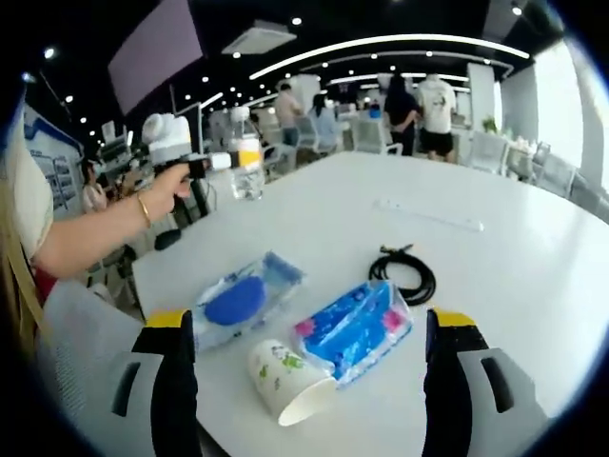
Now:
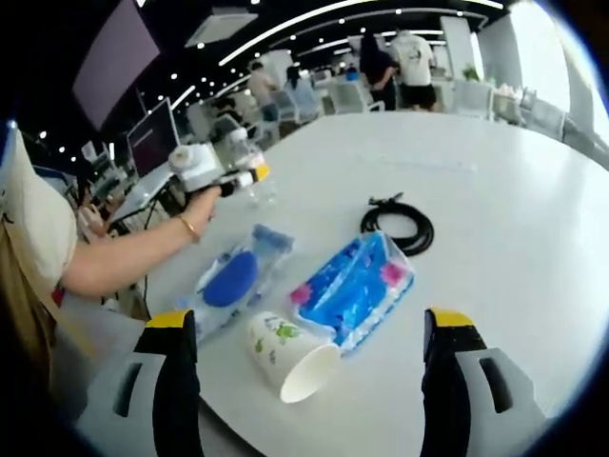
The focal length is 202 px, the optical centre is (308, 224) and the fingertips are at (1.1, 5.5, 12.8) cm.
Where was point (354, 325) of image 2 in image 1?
[352, 362]
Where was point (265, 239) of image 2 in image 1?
[275, 268]
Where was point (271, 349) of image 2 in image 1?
[276, 376]
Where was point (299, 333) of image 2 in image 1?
[302, 365]
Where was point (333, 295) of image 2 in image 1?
[337, 334]
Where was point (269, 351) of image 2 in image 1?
[274, 378]
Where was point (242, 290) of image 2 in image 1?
[246, 314]
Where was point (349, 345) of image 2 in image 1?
[345, 380]
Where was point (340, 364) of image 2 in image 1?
[334, 396]
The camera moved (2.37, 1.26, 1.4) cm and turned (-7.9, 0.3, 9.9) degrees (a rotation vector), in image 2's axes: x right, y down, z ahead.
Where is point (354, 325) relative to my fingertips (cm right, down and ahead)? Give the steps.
In image 1: (352, 362)
Lens distortion: too large to triangulate
Depth ≈ 18.3 cm
Right of the camera ≈ 4.6 cm
Down from the camera ≈ 10.2 cm
Offset = (right, down, depth) - fingertips = (4.6, 10.2, 18.3) - (1.1, 5.5, 12.8) = (3.5, 4.7, 5.5) cm
Between the fingers? no
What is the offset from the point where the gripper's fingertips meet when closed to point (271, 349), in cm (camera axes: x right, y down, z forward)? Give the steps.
In image 1: (276, 376)
Lens distortion: too large to triangulate
Depth ≈ 14.0 cm
Right of the camera ≈ -3.0 cm
Down from the camera ≈ 10.2 cm
Offset = (right, down, depth) - fingertips = (-3.0, 10.2, 14.0) - (1.1, 5.5, 12.8) = (-4.1, 4.7, 1.2) cm
Between the fingers? no
